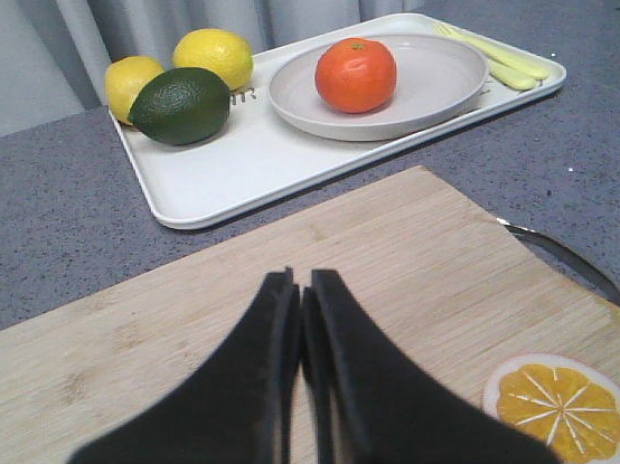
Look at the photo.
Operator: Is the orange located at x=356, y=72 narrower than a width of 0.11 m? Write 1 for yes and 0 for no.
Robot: 1
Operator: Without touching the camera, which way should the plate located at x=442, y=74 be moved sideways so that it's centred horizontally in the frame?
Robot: Left.
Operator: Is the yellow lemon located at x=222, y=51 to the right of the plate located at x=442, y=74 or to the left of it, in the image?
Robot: Left.
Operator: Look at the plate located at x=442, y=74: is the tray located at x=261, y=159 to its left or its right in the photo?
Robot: Left.
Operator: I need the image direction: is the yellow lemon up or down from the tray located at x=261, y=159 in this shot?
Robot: Up.
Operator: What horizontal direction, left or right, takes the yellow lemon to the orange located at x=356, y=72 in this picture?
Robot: Right.
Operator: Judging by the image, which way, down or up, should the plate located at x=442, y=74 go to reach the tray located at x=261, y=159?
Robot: Down.
